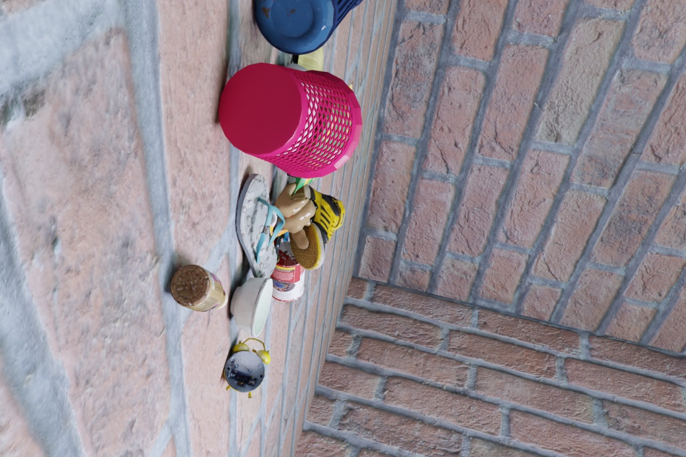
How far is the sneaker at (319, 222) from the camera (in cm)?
136.4
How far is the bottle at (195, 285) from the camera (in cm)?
87.3
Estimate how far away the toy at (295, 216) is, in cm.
127.4
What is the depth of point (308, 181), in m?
1.22
